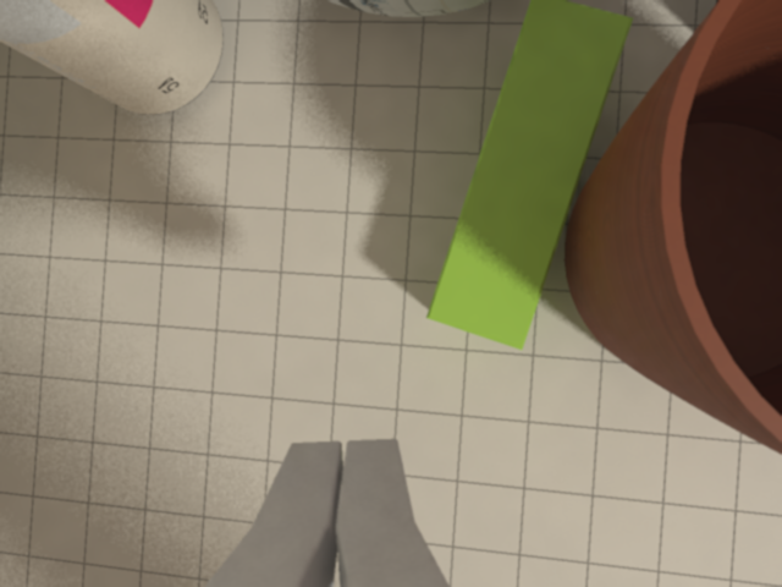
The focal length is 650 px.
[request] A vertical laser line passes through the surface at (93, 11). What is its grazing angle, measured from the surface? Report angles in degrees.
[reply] 0°
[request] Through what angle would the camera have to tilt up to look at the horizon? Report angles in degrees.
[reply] 82°
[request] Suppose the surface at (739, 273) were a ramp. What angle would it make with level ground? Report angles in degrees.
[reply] 0°
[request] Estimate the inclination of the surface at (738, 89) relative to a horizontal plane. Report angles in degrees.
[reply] 88°
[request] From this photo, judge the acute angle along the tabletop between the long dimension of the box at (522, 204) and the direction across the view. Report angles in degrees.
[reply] 72°
